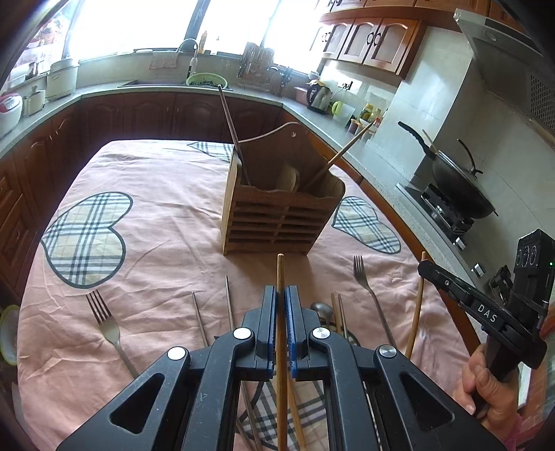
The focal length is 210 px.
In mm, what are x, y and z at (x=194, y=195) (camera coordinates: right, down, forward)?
(-160, -75, 371)

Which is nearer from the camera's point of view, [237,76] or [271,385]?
[271,385]

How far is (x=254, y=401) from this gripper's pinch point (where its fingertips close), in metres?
0.150

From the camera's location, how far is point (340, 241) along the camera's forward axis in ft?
1.365

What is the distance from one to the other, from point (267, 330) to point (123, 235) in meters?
0.295

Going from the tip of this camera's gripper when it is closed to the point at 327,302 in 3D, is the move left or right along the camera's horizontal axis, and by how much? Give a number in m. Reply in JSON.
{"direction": "right", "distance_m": 0.069}

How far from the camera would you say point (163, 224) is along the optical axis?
301 millimetres

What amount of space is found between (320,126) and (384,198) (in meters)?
0.599

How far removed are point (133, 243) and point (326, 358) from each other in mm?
300

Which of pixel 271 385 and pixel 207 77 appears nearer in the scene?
pixel 271 385

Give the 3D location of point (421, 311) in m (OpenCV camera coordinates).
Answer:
(0.270, 0.143, 0.328)

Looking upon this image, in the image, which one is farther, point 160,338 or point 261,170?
point 261,170

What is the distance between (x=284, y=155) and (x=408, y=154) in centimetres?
85.3

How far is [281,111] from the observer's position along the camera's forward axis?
1286 mm

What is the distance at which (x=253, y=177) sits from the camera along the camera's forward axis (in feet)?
0.934

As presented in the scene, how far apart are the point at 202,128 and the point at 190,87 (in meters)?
0.310

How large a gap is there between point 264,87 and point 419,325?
1.855 metres

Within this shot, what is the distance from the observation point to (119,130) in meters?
0.981

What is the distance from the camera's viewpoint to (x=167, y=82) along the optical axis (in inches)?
45.49

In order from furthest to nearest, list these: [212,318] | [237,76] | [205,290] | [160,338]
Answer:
[237,76] > [205,290] > [212,318] > [160,338]

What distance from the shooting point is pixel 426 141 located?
722mm

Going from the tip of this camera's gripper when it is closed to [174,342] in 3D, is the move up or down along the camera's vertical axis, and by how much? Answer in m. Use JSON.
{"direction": "down", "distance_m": 0.081}

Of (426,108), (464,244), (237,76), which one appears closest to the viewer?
(464,244)

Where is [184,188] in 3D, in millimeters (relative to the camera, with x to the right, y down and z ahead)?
(-185, -93, 378)

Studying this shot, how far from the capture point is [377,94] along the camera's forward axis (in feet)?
3.838

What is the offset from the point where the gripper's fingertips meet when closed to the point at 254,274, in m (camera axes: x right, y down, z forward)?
(-0.036, 0.019, 0.166)

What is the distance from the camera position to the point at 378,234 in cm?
47.5
